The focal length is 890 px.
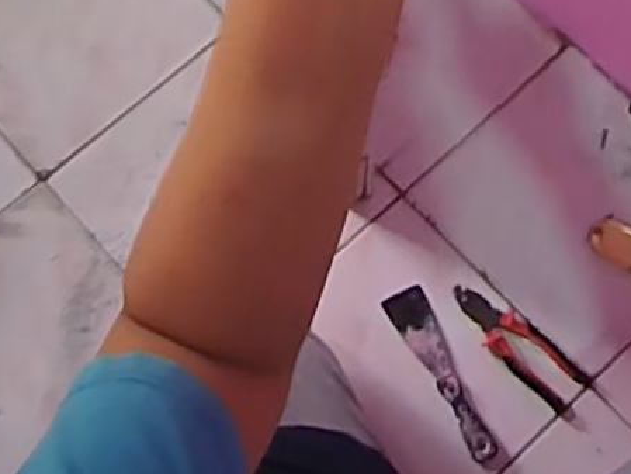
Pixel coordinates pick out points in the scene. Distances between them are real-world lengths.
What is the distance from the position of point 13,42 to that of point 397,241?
1.785 ft

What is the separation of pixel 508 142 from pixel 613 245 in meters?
0.17

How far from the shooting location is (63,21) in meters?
1.12

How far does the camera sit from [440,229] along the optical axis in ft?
3.43

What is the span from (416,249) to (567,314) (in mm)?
187

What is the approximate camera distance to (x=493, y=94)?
1.08 m

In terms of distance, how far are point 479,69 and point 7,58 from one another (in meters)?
0.59

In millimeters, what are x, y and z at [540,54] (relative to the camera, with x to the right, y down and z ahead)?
(272, -221, 1072)

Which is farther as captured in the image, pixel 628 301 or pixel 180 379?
pixel 628 301

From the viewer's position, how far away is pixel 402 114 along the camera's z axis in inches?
42.04

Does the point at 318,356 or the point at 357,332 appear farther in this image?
the point at 357,332

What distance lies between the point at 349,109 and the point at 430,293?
67.0 centimetres

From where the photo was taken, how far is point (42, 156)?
107.0 centimetres

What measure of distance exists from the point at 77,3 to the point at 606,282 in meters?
0.73

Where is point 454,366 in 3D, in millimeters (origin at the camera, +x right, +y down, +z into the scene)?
(154, 143, 979)

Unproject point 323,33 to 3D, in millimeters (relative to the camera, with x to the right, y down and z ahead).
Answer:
(3, -76, 331)

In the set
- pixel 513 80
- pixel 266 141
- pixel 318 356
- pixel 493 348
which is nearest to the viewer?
pixel 266 141

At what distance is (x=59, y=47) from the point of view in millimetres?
1108

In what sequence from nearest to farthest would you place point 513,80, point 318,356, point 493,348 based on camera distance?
point 318,356 → point 493,348 → point 513,80

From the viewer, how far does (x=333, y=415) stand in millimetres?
779

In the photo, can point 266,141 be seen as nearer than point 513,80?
Yes

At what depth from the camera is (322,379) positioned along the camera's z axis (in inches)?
32.35

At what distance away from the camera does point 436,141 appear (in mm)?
1072
